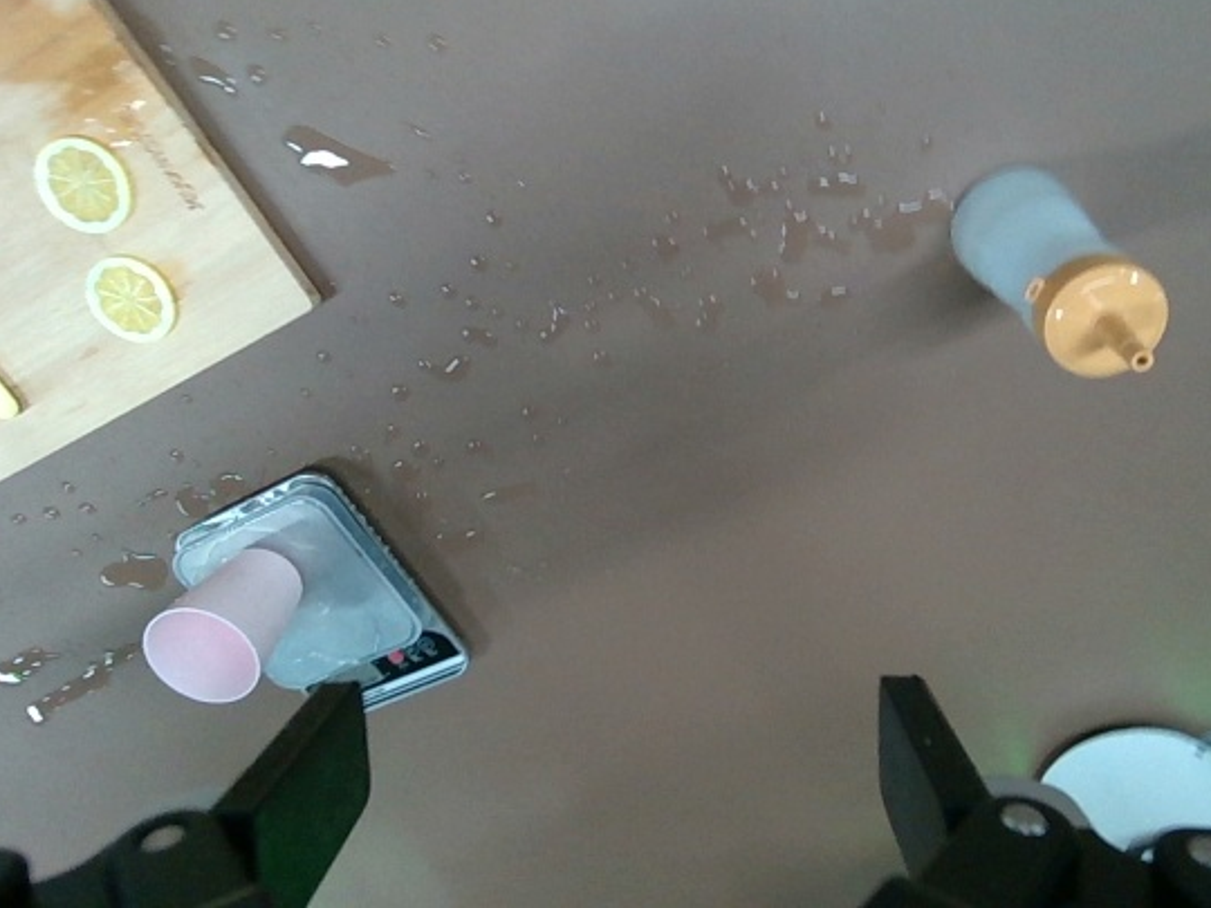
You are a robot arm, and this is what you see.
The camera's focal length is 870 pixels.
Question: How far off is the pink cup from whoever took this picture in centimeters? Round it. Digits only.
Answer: 54

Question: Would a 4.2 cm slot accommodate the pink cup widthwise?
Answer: No.

